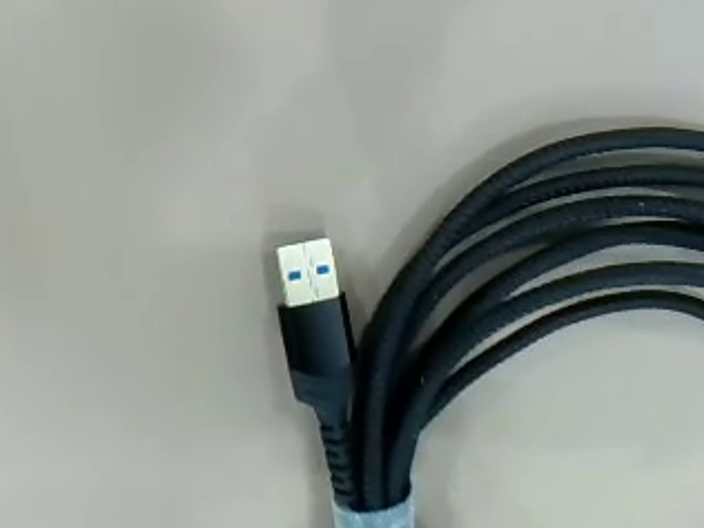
the USB-A plug span across	1.4 centimetres
the USB-A plug length	3.8 centimetres
viewer distance to the USB-A plug	16.4 centimetres
